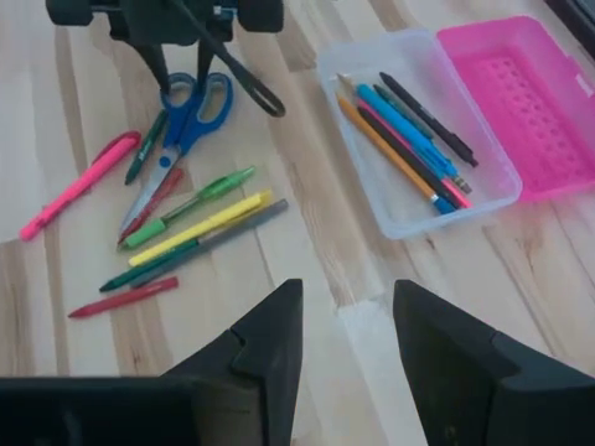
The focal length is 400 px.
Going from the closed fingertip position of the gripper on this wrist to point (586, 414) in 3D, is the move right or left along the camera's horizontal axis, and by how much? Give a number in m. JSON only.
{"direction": "right", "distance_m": 0.016}

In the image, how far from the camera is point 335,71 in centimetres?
44.1

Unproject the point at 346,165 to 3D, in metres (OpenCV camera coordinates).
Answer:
(0.048, -0.057, 0.395)

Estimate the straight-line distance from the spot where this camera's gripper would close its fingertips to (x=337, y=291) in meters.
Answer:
0.237

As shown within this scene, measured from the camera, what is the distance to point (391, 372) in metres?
0.314

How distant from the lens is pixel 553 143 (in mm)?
409

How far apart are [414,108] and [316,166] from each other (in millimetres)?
123

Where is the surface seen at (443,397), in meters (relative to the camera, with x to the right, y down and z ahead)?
(0.027, 0.033, 0.074)

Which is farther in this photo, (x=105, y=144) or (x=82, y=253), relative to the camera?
(x=105, y=144)

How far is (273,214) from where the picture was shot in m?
0.369

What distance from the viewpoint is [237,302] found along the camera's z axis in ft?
1.101

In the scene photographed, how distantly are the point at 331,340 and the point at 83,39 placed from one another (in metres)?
0.425

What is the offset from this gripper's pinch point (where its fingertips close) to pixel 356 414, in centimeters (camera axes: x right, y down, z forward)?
(3.1, 12.6, 19.2)

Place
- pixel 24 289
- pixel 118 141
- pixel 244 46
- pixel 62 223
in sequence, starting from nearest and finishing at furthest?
pixel 24 289 → pixel 62 223 → pixel 118 141 → pixel 244 46

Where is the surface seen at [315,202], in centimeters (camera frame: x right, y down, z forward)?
(1.7, -1.9, 37.7)

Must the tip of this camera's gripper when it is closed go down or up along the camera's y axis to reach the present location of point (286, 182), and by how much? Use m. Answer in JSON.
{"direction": "up", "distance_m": 0.058}

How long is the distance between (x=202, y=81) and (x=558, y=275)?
1.254 feet

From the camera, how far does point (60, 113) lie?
0.413 metres

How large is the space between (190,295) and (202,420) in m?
0.314

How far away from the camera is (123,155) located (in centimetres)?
39.1

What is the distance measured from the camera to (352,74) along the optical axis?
44.2 centimetres

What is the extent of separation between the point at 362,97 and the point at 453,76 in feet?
0.302

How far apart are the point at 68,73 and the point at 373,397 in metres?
0.441

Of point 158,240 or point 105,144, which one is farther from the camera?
point 105,144

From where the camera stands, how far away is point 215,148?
1.312 ft

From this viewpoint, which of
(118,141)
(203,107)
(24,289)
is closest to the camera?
(24,289)
